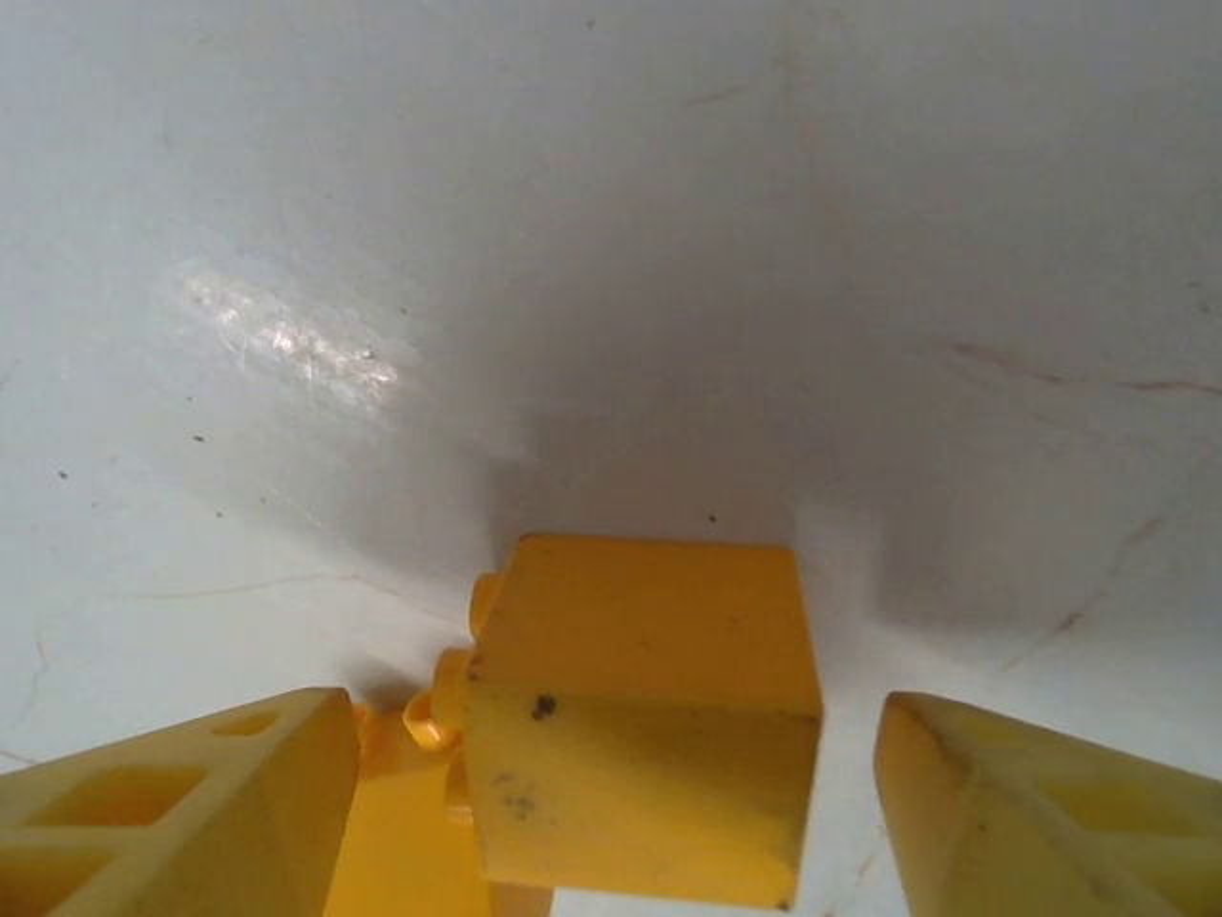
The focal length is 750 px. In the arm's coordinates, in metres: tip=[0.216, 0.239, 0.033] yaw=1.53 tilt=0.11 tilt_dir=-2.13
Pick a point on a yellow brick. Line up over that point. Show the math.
Yellow brick: pixel (642, 698)
Where the gripper would land: (618, 726)
Gap right in the image ≈ 0.003 m
Gap up in the image ≈ 0.015 m
Image right, in the arm's axes = (cos(yaw), sin(yaw)) = (cos(1.53), sin(1.53)) = (0.041, 0.999)
Image up, in the arm's axes = (-sin(yaw), cos(yaw)) = (-0.999, 0.041)
Move = gap right × image right + gap up × image up = 0.003 × (0.041, 0.999) + 0.015 × (-0.999, 0.041) = (-0.015, 0.004) m
Goal = tip + move = (0.216, 0.239) + (-0.015, 0.004) = (0.201, 0.243) m
Length of the move = √((-0.015)² + 0.004²) = 0.016 m
Lined up already (within 0.02 m)? 0.016 < 0.02, so yes
